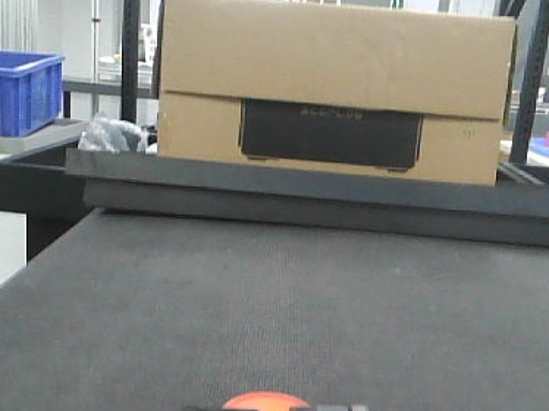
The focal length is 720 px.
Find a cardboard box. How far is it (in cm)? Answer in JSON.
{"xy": [360, 90], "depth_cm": 92.7}
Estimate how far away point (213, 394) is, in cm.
50.5
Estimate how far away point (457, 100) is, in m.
0.928
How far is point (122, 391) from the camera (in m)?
0.497
